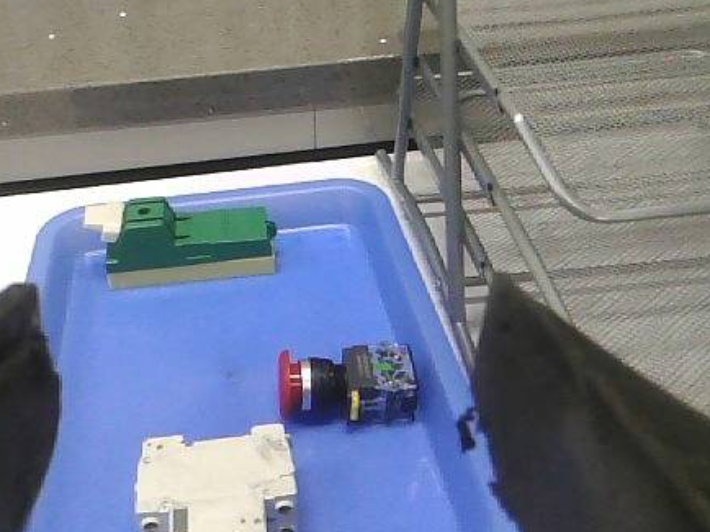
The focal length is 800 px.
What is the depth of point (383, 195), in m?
0.595
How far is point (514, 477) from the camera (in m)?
0.100
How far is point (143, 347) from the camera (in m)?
0.515
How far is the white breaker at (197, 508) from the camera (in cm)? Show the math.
Real span: about 7.4 cm
Edge pixels: (138, 516), (297, 496)
Span in pixels = sqrt((297 - 138)^2 + (516 - 496)^2) = 160 px
Depth = focal length * real span / span in pixels = 800 * 7.4 / 160 = 37.0 cm
